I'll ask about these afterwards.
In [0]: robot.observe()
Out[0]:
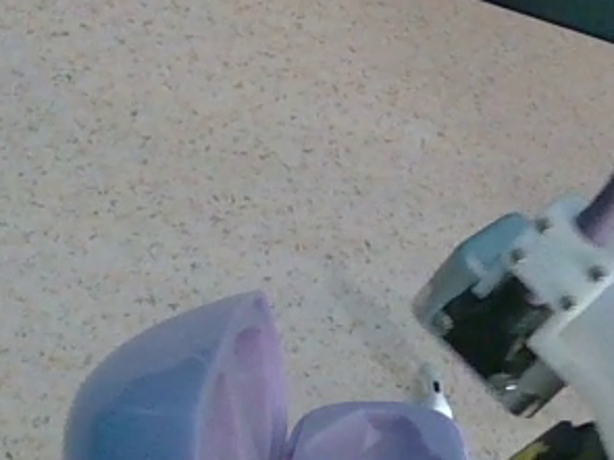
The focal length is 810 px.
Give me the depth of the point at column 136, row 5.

The z-distance from the camera to the point at column 136, row 5 is 48.8 cm.

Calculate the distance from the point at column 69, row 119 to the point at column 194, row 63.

Between the point at column 69, row 119 and the point at column 194, row 63, the distance is 8.9 cm.

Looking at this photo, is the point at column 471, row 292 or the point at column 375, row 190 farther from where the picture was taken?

Of the point at column 471, row 292 and the point at column 375, row 190, the one with the larger depth is the point at column 375, row 190.

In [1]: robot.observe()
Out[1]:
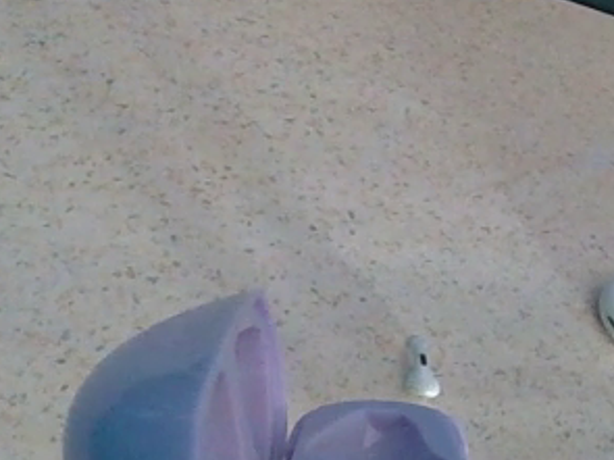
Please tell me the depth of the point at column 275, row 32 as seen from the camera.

The z-distance from the camera to the point at column 275, row 32 is 49.6 cm.

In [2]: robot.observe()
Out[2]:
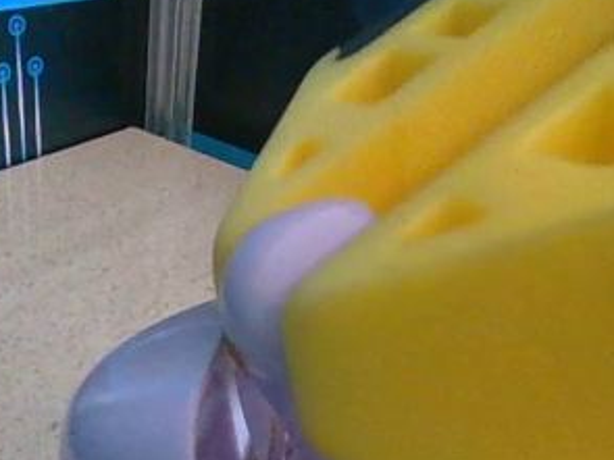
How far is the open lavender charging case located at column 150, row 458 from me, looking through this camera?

The z-distance from the camera to the open lavender charging case located at column 150, row 458 is 6.0 cm.

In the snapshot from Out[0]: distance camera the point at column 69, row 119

From where the picture was taken, the point at column 69, row 119 is about 41.5 cm away.

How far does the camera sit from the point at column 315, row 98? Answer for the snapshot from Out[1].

Relative to the camera, the point at column 315, row 98 sits at a depth of 47.3 cm.

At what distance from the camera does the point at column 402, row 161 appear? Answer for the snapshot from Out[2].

The range from the camera to the point at column 402, row 161 is 7.7 cm.

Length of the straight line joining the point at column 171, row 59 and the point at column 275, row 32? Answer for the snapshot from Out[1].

The straight-line distance between the point at column 171, row 59 and the point at column 275, row 32 is 7.6 cm.

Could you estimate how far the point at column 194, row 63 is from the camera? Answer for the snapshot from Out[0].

Measured from the camera, the point at column 194, row 63 is 47.4 cm away.

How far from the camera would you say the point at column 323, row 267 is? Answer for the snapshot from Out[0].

In camera coordinates, the point at column 323, row 267 has a depth of 41.4 cm.

